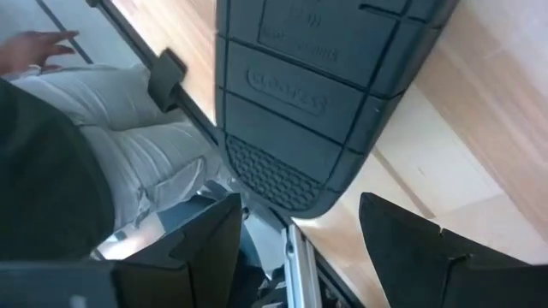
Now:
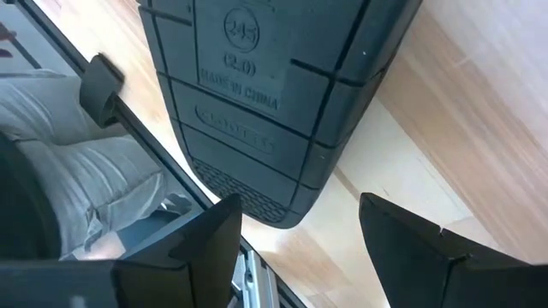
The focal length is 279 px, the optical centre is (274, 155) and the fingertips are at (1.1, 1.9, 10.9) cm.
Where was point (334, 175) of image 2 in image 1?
[372, 155]
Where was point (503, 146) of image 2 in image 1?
[535, 130]
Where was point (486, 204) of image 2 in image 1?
[517, 183]
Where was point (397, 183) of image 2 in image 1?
[432, 162]
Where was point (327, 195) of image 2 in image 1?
[365, 172]
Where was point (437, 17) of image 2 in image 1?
[474, 13]
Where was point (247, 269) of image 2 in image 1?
[288, 241]
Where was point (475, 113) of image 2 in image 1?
[510, 99]
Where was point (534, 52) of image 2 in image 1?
out of view
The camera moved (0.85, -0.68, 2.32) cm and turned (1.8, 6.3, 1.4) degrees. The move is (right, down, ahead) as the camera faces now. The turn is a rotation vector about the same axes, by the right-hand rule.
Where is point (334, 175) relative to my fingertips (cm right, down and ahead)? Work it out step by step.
Match in image 1: (372, 155)
Lens distortion: small
Without the rotation = (372, 155) rotated by (-1.8, -6.3, -1.4) degrees = (339, 162)
Shift in y = 162 - 175 = -13 px
Pixels from centre = 162 - 155 = 7 px
Depth = (focal length * move down - pixels from centre * move ahead) / shift = (279 * (-0.68) - 7 * 2.32) / (-13) = (-189.72 - 16.24) / (-13) = -205.96 / (-13) = 15.8 cm
Right of the camera = (x - centre x) * depth / focal length = (334 - 274) * 15.8 / 279 = 3.4 cm
Down from the camera = (y - centre y) * depth / focal length = (175 - 155) * 15.8 / 279 = 1.1 cm
From the fingertips = (right, down, depth) - fingertips = (3.4, 1.1, 15.8) - (1.1, 1.9, 10.9) = (2.3, -0.8, 4.9) cm
If I closed now, would that point be between the fingertips? no
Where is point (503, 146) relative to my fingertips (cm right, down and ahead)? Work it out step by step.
Match in image 1: (535, 130)
Lens distortion: small
Without the rotation = (535, 130) rotated by (-1.8, -6.3, -1.4) degrees = (482, 135)
Shift in x = 482 - 503 = -21 px
Pixels from centre = 482 - 274 = 208 px
Depth = (focal length * move right - pixels from centre * move ahead) / shift = (279 * 0.85 - 208 * 2.32) / (-21) = (237.15 - 482.56) / (-21) = -245.41 / (-21) = 11.7 cm
Right of the camera = (x - centre x) * depth / focal length = (503 - 274) * 11.7 / 279 = 9.6 cm
Down from the camera = (y - centre y) * depth / focal length = (146 - 155) * 11.7 / 279 = -0.4 cm
From the fingertips = (right, down, depth) - fingertips = (9.6, -0.4, 11.7) - (1.1, 1.9, 10.9) = (8.5, -2.3, 0.8) cm
If I closed now, would that point be between the fingertips? no
